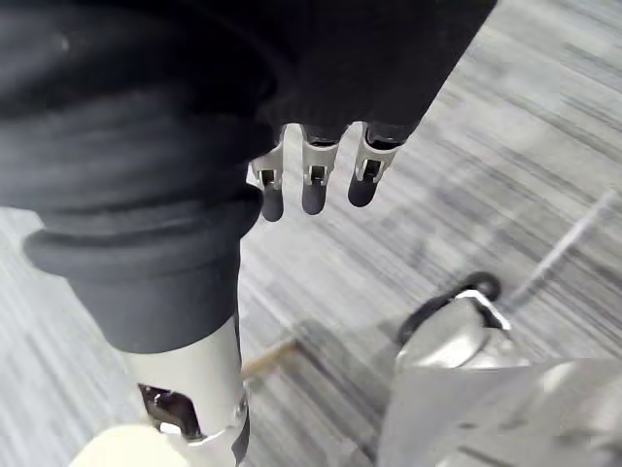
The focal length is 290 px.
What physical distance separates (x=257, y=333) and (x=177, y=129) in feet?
2.078

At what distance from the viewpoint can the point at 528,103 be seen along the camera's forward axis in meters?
0.506

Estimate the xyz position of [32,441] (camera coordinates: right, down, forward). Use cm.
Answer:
(-82.9, 60.5, 89.0)

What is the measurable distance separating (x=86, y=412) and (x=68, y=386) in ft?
0.326

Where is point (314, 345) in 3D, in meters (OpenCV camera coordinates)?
(0.025, 0.201, 0.588)

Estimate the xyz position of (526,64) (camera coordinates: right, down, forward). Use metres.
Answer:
(0.393, -0.315, 0.512)

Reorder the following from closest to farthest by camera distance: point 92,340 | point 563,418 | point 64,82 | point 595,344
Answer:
point 64,82, point 563,418, point 595,344, point 92,340

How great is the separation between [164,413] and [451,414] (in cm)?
14.5

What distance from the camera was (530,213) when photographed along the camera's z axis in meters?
0.490

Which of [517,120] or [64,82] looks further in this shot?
[517,120]

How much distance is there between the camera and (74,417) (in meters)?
0.824

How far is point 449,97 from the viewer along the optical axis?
55.0 centimetres

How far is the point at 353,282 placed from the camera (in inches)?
22.72

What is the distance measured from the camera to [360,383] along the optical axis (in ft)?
1.801

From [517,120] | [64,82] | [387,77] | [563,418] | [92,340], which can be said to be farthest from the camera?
[92,340]

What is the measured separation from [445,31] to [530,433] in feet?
0.443

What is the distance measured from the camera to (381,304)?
55.4 cm

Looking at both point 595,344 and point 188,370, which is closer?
point 188,370

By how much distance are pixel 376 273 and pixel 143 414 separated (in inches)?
26.27

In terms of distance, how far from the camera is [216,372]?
0.222 ft

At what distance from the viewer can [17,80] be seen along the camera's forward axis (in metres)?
0.033

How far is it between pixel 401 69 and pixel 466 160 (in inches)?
21.77

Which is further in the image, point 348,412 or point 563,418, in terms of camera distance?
point 348,412
